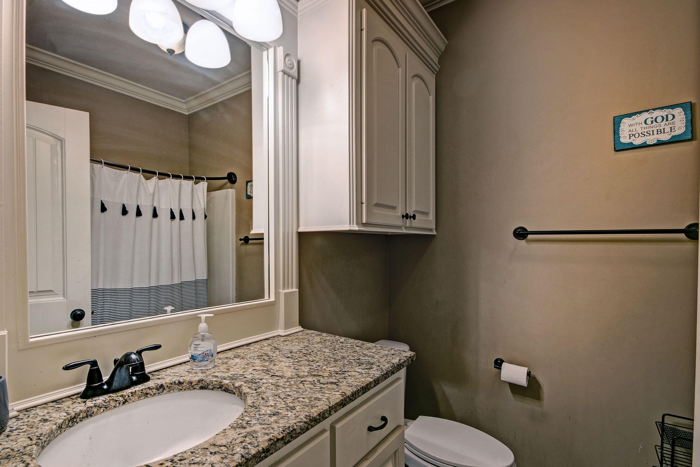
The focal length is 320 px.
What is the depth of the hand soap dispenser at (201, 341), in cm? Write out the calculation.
Edges: (202, 313), (201, 369)
Real size ≈ 16.7 cm
Size in pixels = √((202 − 201)² + (369 − 313)²) = 56 px
Distance from the camera = focal length × real size / size in pixels = 320 × 16.7 / 56 = 95.4 cm
